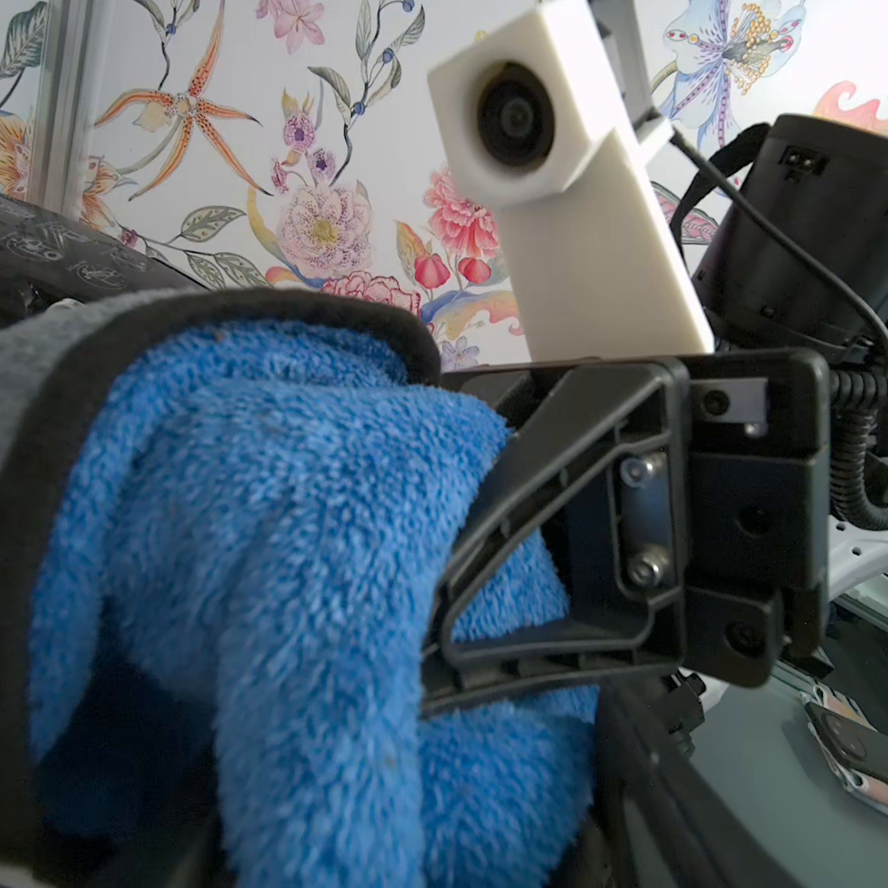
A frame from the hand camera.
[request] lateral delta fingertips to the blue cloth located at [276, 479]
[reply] Left by 22 millimetres.
